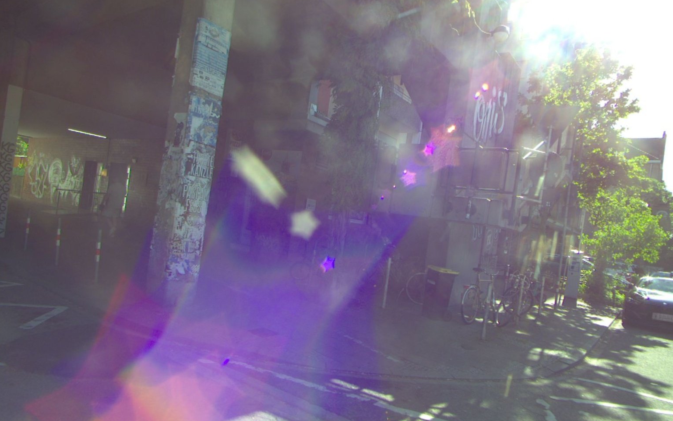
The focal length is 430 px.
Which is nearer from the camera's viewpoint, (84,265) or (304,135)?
(84,265)

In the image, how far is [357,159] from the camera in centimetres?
790

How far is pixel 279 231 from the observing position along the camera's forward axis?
12.1 meters

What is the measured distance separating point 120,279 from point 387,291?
4.76 meters

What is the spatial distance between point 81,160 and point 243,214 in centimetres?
1104

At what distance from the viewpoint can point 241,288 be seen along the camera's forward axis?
8065 millimetres

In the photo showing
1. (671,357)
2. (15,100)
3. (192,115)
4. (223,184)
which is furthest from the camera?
(223,184)

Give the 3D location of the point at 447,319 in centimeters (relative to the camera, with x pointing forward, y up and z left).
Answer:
(770, -190, -202)

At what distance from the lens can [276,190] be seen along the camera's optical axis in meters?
12.4

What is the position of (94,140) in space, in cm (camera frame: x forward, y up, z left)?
(1945, 291, 1053)

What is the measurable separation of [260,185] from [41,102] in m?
6.13

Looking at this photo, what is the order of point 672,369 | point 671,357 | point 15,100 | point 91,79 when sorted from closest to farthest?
point 672,369
point 671,357
point 15,100
point 91,79

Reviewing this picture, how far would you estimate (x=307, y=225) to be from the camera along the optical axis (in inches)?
487

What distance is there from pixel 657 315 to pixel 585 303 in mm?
3875

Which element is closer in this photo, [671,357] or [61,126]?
[671,357]

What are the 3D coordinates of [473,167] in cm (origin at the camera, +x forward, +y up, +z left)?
(722, 69, -232)

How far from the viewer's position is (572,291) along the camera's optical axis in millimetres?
14963

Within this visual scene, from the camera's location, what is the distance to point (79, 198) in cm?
1755

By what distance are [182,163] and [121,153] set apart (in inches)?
545

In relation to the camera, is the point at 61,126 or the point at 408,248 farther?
the point at 61,126

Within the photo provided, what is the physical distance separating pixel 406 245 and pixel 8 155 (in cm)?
983

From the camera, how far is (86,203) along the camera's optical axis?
20022 mm

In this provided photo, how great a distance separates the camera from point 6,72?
10.9 meters
